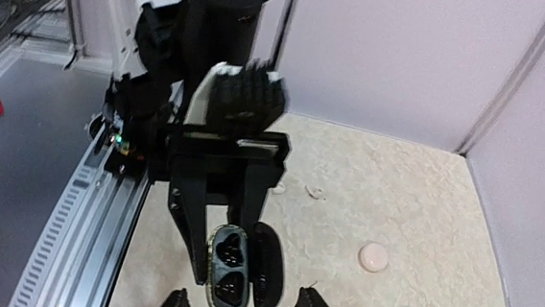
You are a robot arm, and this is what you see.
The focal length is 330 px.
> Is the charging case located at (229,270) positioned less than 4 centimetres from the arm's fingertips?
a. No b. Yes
a.
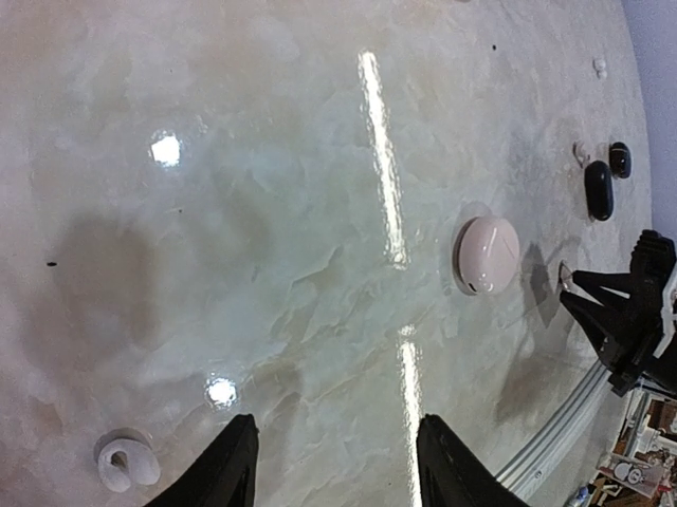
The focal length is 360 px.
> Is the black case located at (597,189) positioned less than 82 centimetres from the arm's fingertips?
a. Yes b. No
a.
